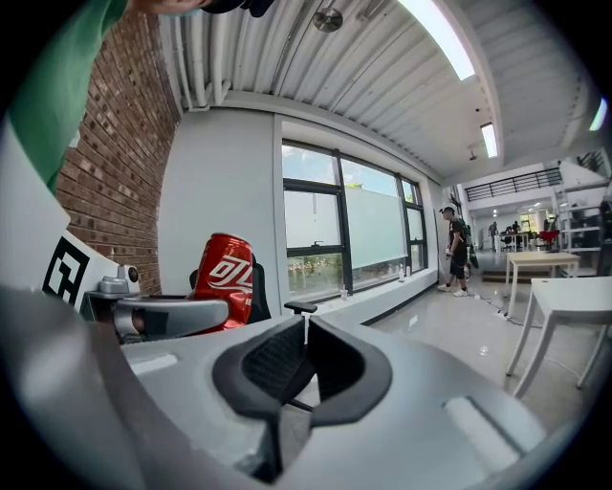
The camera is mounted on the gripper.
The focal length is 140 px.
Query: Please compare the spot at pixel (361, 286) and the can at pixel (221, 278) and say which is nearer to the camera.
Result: can at pixel (221, 278)
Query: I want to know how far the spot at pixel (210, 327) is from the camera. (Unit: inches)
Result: 4.2
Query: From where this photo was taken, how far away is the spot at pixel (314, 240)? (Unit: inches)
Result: 69.9
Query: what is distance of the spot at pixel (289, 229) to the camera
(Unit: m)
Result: 1.651
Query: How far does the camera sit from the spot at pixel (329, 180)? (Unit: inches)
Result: 75.8
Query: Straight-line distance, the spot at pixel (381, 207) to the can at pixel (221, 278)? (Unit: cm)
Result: 273.2
